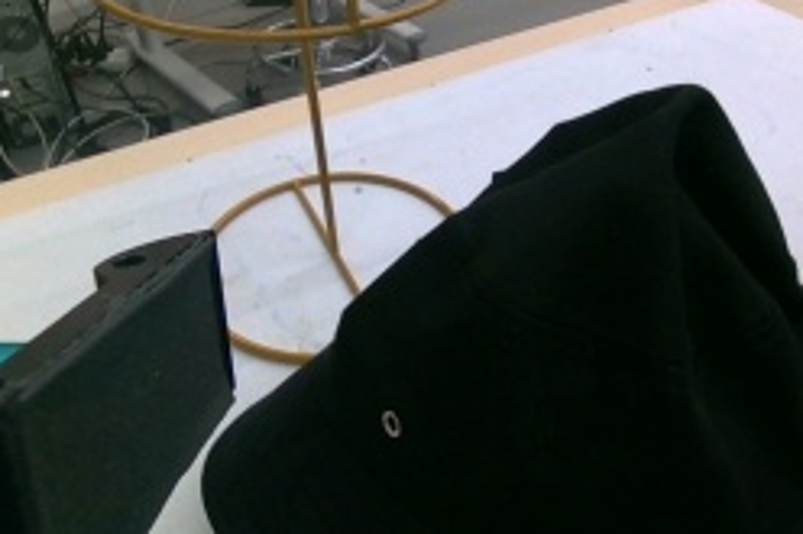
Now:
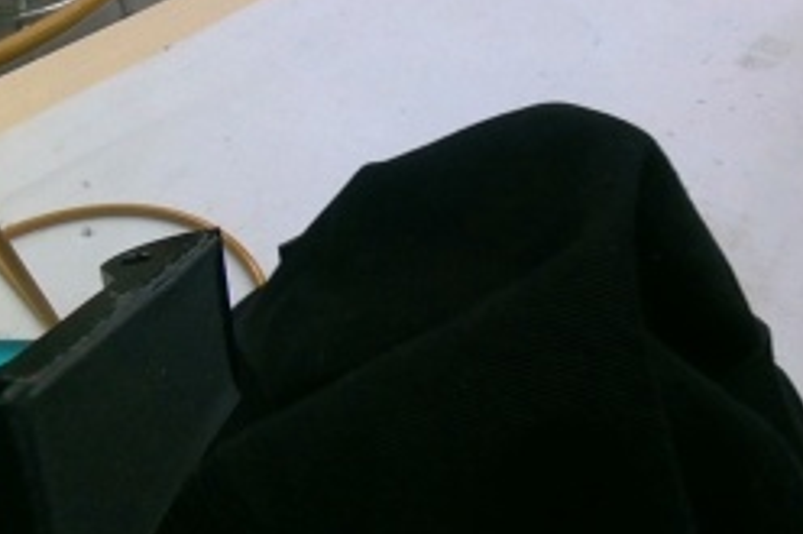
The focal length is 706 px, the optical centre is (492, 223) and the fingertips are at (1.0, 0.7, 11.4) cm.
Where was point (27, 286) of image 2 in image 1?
[314, 215]
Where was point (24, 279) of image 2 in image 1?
[313, 211]
